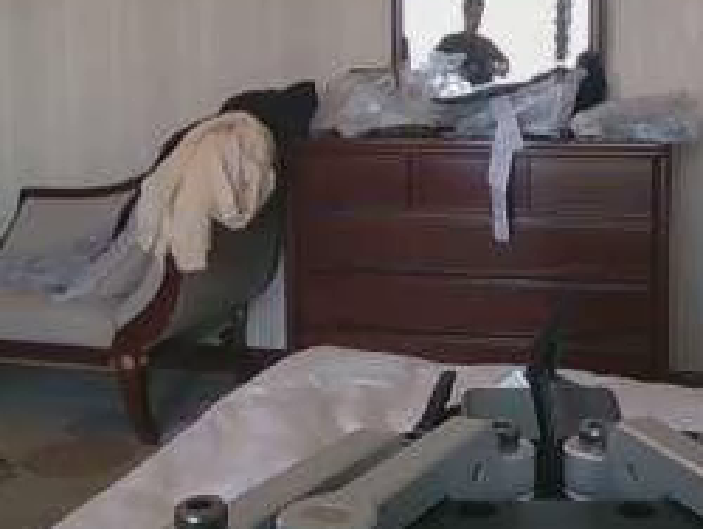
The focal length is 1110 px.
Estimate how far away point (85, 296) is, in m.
3.311
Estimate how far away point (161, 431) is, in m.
3.308
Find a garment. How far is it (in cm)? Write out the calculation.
Location: (217, 178)
Edges: (149, 249), (265, 126)
Span in pixels = sqrt((265 - 149)**2 + (249 - 126)**2) = 169 px
Actual span ~ 48.0 cm
Depth = focal length * actual span / span in pixels = 1110 * 48.0 / 169 = 315.3 cm
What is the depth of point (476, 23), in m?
3.659
